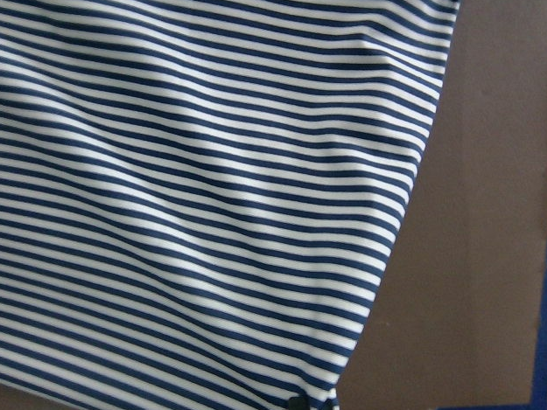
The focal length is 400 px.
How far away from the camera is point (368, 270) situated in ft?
0.632

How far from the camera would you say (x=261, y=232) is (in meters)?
0.197

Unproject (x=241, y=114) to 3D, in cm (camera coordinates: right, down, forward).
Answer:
(-1.7, -4.7, 21.1)

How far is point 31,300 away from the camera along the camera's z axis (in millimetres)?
197

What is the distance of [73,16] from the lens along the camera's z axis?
20.5 cm

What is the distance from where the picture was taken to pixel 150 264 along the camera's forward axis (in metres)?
0.193

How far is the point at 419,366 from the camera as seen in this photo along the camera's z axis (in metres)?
0.222

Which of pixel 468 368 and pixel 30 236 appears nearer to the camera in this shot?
pixel 30 236

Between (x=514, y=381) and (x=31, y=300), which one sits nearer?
(x=31, y=300)

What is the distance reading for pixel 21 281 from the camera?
7.82 inches

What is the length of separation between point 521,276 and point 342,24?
166 mm

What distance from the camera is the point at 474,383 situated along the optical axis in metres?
0.223

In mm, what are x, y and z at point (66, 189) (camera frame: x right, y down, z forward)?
(-104, -8, 203)

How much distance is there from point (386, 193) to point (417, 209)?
0.077ft

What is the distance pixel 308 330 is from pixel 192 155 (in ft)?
0.332

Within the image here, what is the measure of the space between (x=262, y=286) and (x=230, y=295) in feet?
0.050

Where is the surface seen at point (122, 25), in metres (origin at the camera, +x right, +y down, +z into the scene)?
(-0.076, -0.091, 0.204)

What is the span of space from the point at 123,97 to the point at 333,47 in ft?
0.367

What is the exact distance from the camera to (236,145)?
205 millimetres

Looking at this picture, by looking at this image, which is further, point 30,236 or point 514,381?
point 514,381

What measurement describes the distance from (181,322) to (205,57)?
13.6 cm
